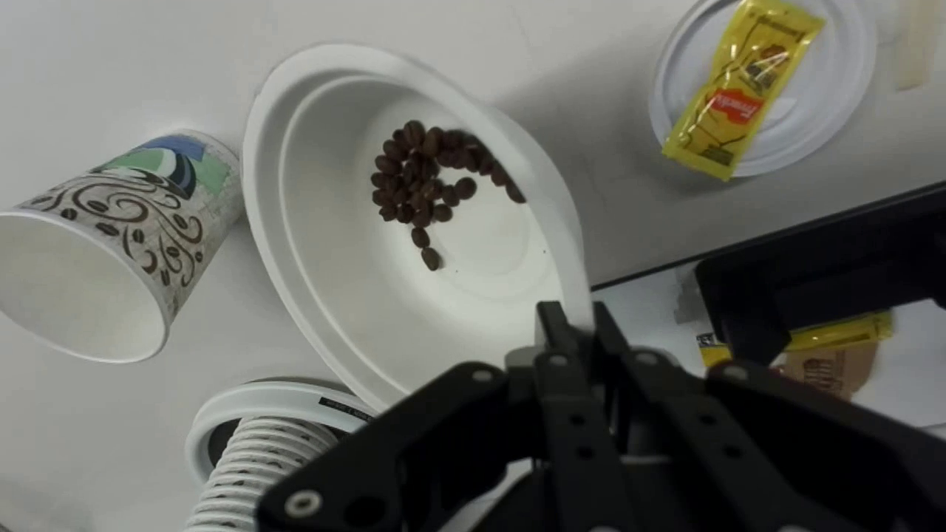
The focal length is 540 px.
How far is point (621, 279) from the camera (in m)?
0.334
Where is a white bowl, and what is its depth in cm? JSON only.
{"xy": [395, 320], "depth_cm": 25.1}
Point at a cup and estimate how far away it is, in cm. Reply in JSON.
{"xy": [109, 242], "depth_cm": 22.1}
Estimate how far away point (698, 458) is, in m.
0.088
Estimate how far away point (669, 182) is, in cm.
29.0
